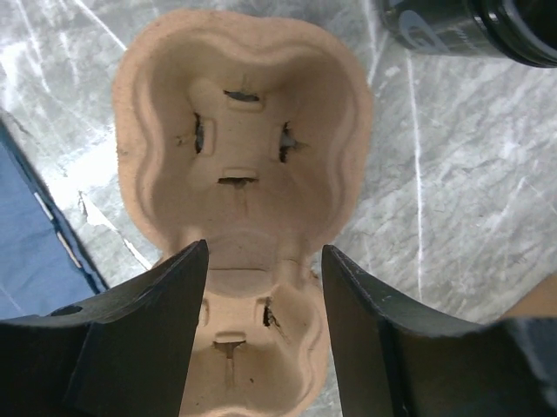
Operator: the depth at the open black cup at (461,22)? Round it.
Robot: 13 centimetres
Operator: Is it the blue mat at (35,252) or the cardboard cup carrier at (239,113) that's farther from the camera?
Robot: the blue mat
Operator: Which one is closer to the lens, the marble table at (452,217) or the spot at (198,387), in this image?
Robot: the spot at (198,387)
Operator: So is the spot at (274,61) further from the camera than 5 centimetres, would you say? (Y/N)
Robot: Y
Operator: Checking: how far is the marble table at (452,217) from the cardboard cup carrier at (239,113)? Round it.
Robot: 18 centimetres
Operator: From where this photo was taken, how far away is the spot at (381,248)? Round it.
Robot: 25 centimetres
